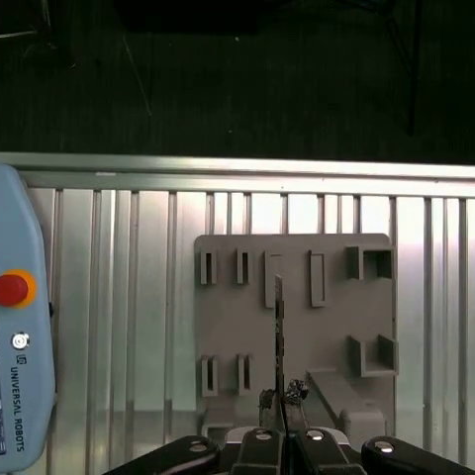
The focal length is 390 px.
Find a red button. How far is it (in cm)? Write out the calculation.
Position in the image: (9, 289)
Edge pixels: (9, 274), (9, 306)
Size in pixels = 306 - 274 = 32 px
Physical size ≈ 2.9 cm
Depth = focal length · physical size / size in pixels = 390 · 2.9 / 32 = 35.3 cm
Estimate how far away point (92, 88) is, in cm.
119.8
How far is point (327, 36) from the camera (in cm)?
123.9
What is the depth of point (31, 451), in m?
0.365
